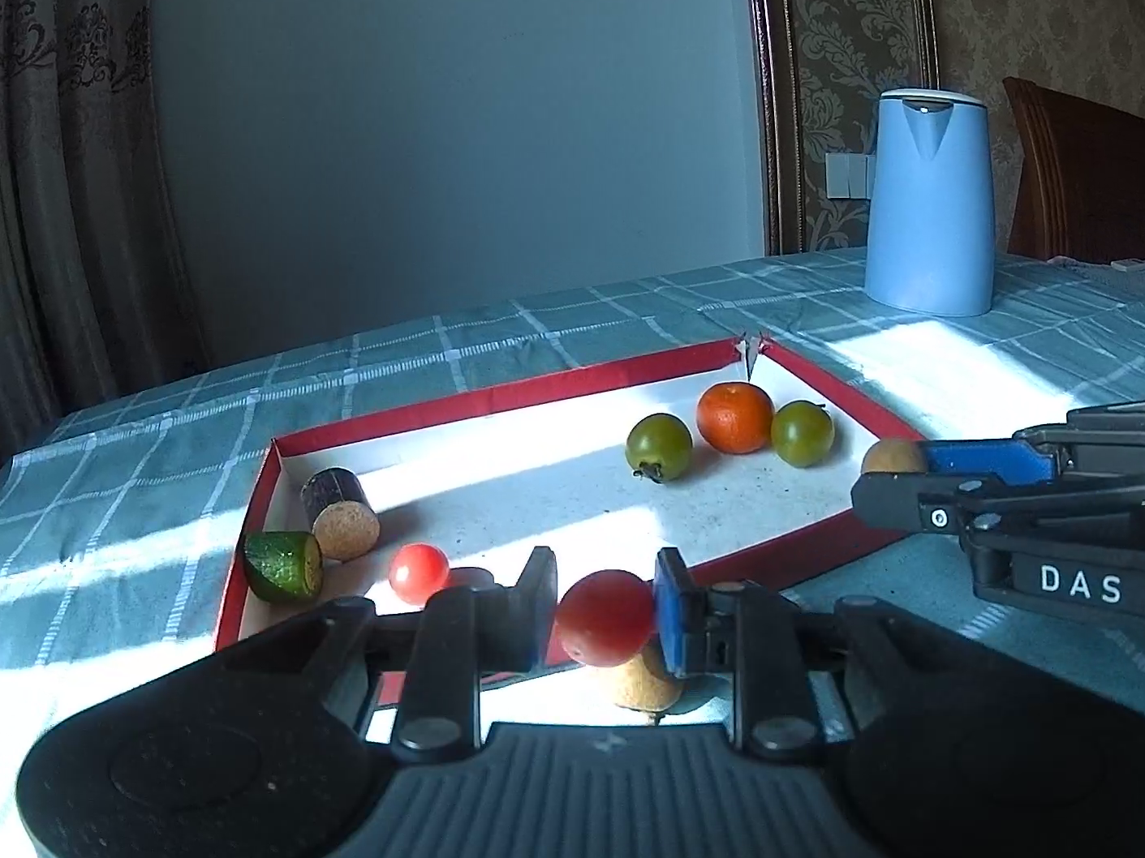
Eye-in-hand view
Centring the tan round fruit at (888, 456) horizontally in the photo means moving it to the left.
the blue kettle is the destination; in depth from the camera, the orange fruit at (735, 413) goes farther
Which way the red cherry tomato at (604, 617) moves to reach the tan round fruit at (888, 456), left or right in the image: right.
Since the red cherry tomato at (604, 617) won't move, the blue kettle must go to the left in the image to meet it.
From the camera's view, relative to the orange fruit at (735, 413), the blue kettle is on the right.
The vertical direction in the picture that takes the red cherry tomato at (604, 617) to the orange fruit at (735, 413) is up.
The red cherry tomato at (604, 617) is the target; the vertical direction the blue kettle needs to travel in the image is down.
